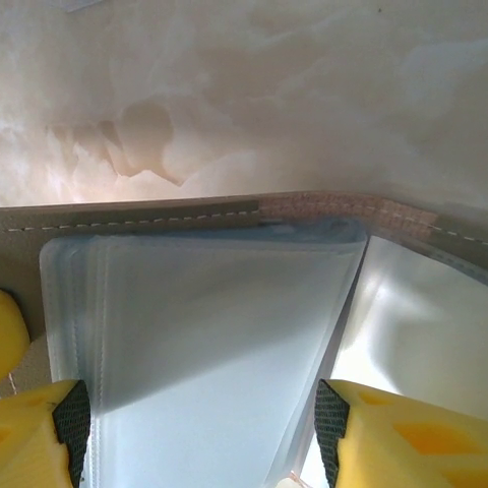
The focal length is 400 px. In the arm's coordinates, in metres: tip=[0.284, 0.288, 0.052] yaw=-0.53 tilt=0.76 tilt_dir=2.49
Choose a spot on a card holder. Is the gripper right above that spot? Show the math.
Card holder: pixel (200, 305)
Going straight down, the gripper lands at: (219, 387)
Error right in the image ≈ -0.002 m
Error up in the image ≈ 0.023 m
Image right, in the arm's axes = (cos(yaw), sin(yaw)) = (cos(-0.53), sin(-0.53)) = (0.863, -0.506)
Image up, in the arm's axes = (-sin(yaw), cos(yaw)) = (0.506, 0.863)
Move = error right · image right + error up · image up = -0.002 · (0.863, -0.506) + 0.023 · (0.506, 0.863) = (0.010, 0.021) m
Goal = tip + move = (0.284, 0.288) + (0.010, 0.021) = (0.294, 0.309) m
Distance to move = √(0.010² + 0.021²) = 0.023 m
Lined up (within 0.02 m)? 0.023 ≥ 0.02, so no
